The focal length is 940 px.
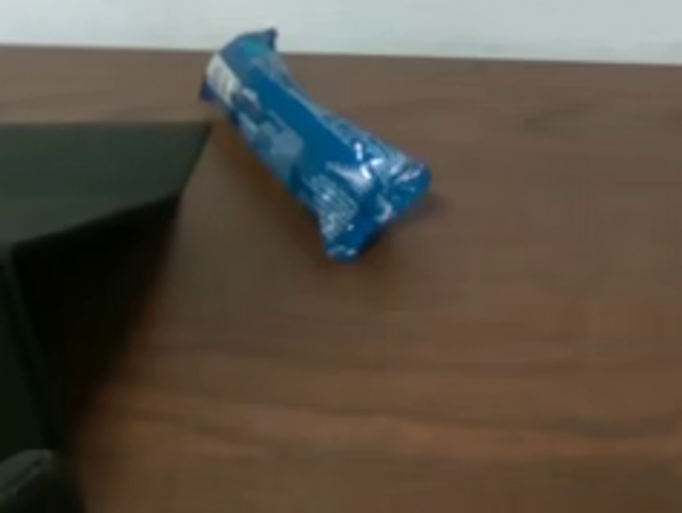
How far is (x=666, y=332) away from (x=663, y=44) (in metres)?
0.278

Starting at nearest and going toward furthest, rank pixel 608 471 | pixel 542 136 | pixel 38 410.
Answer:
pixel 608 471, pixel 38 410, pixel 542 136

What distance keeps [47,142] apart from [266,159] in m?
0.139

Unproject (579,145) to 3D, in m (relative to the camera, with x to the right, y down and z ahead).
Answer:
(0.132, -0.061, 0.498)

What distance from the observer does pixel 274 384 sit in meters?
0.365

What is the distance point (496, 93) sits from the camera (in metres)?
0.557

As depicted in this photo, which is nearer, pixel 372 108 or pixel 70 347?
pixel 70 347

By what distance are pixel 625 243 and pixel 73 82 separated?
14.33 inches

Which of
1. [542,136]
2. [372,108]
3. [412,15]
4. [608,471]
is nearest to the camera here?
[608,471]

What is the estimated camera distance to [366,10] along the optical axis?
23.79 inches

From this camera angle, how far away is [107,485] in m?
0.334

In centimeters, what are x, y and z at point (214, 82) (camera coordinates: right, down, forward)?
(-6.6, -9.5, 52.1)

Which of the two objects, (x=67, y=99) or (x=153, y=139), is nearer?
(x=153, y=139)

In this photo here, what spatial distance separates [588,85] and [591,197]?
13.6cm

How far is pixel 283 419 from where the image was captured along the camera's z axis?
1.150 ft

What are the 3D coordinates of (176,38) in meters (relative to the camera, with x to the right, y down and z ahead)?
(-0.106, -0.146, 0.644)

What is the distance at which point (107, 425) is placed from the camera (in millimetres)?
358

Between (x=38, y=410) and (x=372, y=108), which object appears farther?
(x=372, y=108)

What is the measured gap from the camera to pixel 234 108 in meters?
0.499

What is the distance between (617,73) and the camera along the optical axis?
57.0cm

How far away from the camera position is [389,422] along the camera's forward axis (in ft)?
1.125

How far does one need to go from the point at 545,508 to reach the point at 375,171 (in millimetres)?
179
